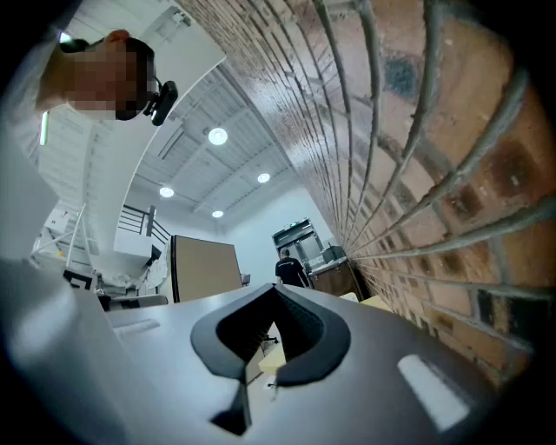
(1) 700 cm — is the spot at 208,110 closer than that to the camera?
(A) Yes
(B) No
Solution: (A) Yes
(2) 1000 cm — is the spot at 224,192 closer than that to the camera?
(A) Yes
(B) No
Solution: (A) Yes
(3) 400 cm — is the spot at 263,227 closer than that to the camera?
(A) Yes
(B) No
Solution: (B) No
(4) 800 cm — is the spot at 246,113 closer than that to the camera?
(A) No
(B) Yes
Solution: (B) Yes
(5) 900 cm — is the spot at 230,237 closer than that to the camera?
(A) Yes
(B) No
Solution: (A) Yes
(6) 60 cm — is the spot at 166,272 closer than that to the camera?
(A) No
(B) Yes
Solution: (A) No
